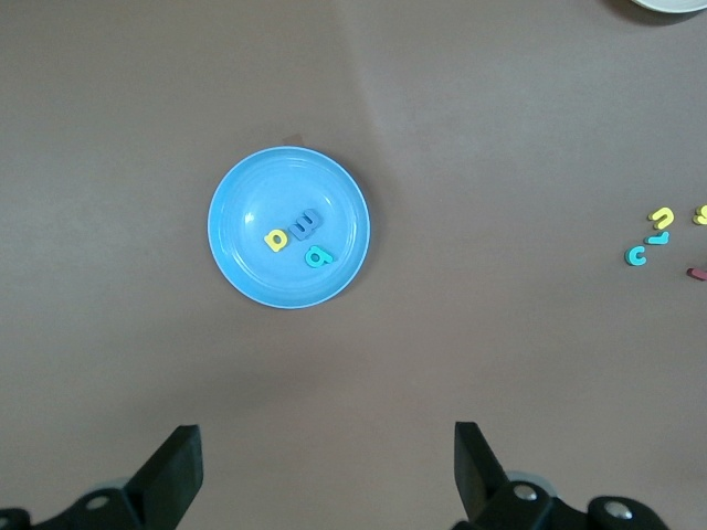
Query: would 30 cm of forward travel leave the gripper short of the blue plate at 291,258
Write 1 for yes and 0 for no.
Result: 1
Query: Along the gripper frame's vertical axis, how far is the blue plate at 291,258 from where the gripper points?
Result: up: 4.2 cm
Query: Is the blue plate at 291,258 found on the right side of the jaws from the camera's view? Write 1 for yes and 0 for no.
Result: 0
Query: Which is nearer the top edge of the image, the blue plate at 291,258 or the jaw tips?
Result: the blue plate at 291,258
